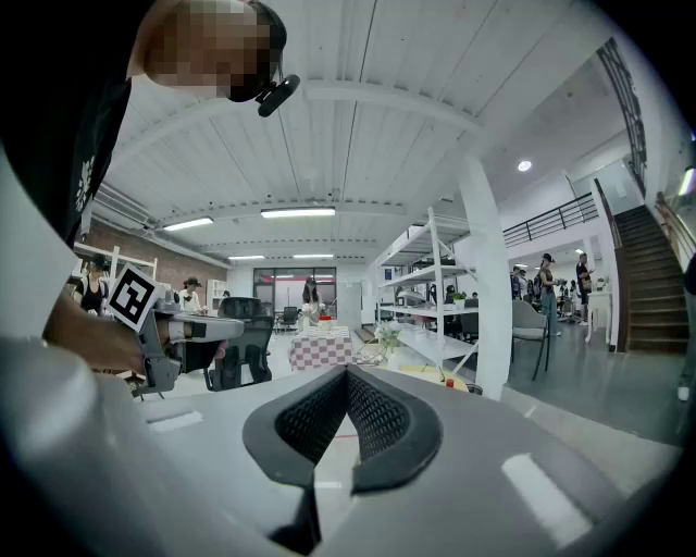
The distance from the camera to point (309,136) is 1.4 m.
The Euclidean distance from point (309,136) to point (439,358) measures 2.6 m.
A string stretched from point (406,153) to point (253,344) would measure 2.6 m.
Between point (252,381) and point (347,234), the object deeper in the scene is point (347,234).
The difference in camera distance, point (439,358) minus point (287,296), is -3.8 m.
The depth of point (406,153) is 1.7 m.
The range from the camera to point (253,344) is 1.2 m.
